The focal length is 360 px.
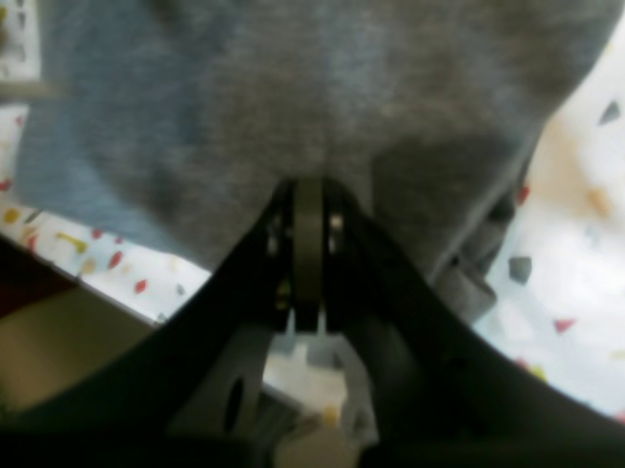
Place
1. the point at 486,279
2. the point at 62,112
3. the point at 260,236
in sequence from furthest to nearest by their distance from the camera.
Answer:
1. the point at 62,112
2. the point at 486,279
3. the point at 260,236

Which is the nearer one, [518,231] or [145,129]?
[518,231]

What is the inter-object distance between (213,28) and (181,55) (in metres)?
0.019

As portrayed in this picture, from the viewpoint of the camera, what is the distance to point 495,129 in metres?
0.098

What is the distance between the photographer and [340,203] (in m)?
0.100

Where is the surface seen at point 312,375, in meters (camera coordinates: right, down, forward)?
(0.000, 0.065, 0.163)

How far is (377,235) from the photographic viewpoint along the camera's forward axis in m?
0.089

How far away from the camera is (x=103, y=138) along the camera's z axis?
176 millimetres

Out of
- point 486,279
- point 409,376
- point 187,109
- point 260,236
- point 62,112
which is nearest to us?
point 409,376

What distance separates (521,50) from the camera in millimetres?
94

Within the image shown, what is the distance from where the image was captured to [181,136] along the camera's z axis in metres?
0.151

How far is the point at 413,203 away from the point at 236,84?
0.078 m

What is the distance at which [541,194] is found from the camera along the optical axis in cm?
10.4

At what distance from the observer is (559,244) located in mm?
106

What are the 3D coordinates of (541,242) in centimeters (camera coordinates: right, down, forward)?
(7.0, 0.2, 10.8)

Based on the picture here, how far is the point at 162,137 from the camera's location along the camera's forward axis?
0.158 metres

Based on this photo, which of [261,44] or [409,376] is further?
[261,44]

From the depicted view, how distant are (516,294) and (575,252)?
0.070 ft

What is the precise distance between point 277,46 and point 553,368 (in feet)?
0.468

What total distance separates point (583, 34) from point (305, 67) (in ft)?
0.251

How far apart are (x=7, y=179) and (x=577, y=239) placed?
0.322m

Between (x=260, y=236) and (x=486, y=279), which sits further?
(x=486, y=279)

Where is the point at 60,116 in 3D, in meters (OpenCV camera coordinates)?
(-0.135, -0.063, 0.191)
